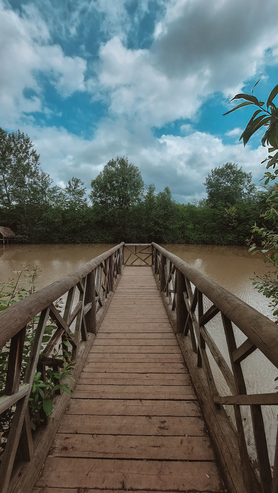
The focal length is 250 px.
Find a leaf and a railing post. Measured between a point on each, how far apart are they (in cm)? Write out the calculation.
Leaf: at (253, 128), depth ≈ 117.8 cm
Railing post: at (181, 302), depth ≈ 342.8 cm
Offset in the image plane ≈ 133.9 cm
Depth offset = 342.8 - 117.8 = 225.0 cm
Total distance = √(offset in the image plane² + depth offset²) = √(133.9² + 225.0²) = 261.8 cm
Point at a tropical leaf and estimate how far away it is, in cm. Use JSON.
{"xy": [246, 98], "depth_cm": 113.5}
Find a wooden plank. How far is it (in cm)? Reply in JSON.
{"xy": [131, 447], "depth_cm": 184.3}
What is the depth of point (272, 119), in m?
1.169
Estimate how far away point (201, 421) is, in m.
2.054
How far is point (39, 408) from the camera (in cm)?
186.9
